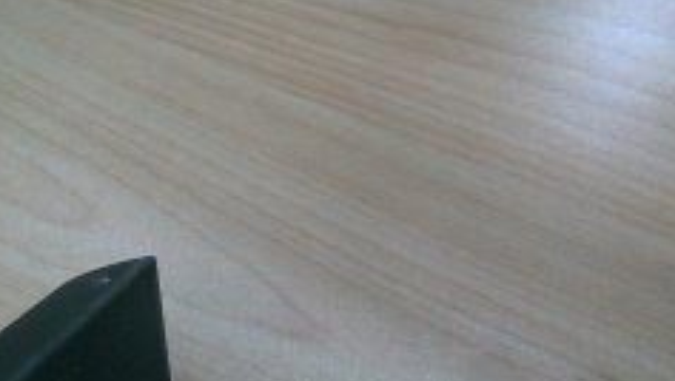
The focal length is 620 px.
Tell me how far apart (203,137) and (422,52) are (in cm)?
5.7

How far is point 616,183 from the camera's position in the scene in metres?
0.130

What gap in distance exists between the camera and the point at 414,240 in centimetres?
12.0

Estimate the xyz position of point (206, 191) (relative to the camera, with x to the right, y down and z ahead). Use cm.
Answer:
(-2.6, 0.1, 12.6)

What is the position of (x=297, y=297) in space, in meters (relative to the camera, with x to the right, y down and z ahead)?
(-0.007, 0.019, 0.113)

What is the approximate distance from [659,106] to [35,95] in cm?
14.1

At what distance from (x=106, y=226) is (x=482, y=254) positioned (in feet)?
0.235

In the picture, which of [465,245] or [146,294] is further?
[465,245]

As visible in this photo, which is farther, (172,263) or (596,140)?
(596,140)

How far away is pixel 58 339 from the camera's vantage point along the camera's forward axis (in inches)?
2.55

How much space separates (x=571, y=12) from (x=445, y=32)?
0.120ft

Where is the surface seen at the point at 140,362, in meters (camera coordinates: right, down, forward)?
(-0.024, 0.022, 0.079)

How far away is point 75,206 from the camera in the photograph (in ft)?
0.404

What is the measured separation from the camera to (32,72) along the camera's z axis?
14.4cm

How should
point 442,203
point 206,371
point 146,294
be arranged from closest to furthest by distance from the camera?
point 146,294 → point 206,371 → point 442,203

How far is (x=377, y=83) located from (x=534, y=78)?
0.038 meters

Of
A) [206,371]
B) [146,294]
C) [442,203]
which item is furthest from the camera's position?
[442,203]

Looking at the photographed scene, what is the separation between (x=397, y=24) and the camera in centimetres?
15.9

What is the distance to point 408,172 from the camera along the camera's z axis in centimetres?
13.0

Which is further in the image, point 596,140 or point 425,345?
point 596,140

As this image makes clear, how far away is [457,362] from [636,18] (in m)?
0.114

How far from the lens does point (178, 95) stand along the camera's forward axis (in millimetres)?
141

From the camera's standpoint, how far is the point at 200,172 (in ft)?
0.422
